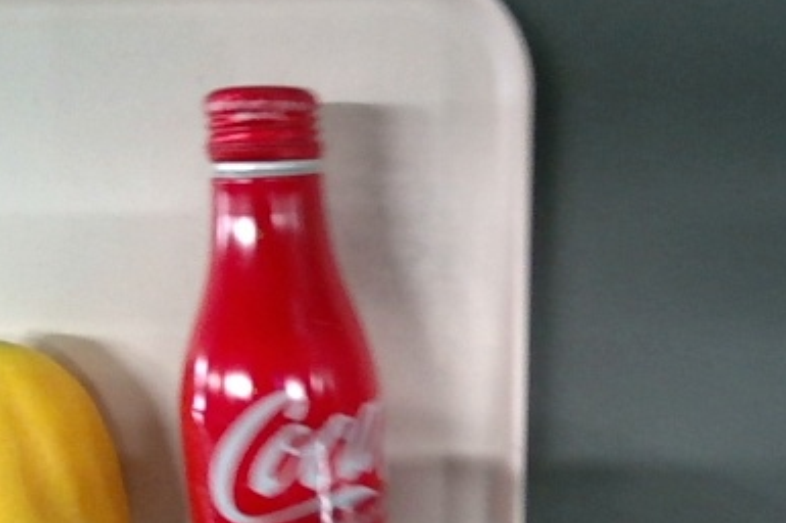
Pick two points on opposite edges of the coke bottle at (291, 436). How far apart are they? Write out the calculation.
Physical size ≈ 4.6 cm
Endpoints: (184, 447), (381, 428)
Apparent size = √((381 − 184)² + (447 − 428)²) = 198 px
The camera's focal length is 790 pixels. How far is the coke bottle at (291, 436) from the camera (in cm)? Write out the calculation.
Distance from the camera = focal length × physical size / apparent size = 790 × 4.6 / 198 = 18.4 cm
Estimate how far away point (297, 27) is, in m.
0.22
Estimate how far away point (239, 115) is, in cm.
17.7
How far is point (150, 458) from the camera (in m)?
0.24
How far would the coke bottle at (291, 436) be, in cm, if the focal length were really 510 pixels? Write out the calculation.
Distance from the camera = focal length × physical size / apparent size = 510 × 4.6 / 198 = 11.8 cm
